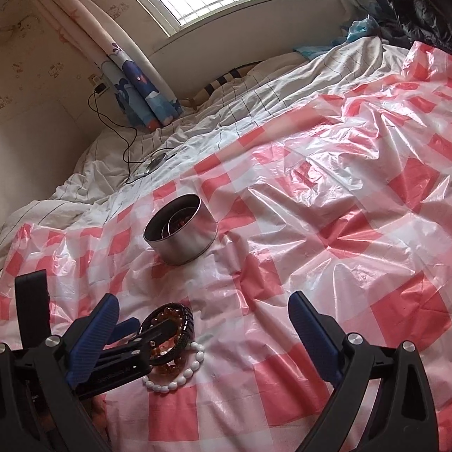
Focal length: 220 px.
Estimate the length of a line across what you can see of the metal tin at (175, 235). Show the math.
True size ≈ 9.0 cm
Edge pixels: (156, 252), (207, 209)
Size in the image = √((207 − 156)² + (252 − 209)²) = 67 px
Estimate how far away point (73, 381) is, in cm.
5.5
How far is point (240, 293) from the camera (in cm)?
21.2
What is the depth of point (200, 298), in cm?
23.2
